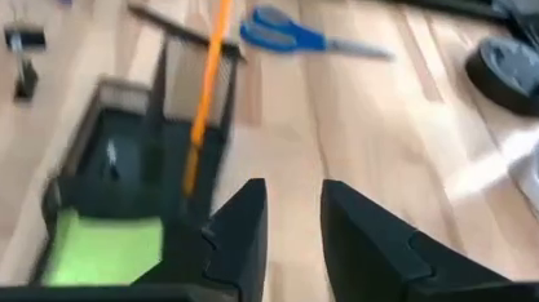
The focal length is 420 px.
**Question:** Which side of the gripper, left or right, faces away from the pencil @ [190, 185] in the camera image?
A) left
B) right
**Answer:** B) right

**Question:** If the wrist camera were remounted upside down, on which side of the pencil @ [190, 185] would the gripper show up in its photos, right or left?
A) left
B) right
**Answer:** A) left

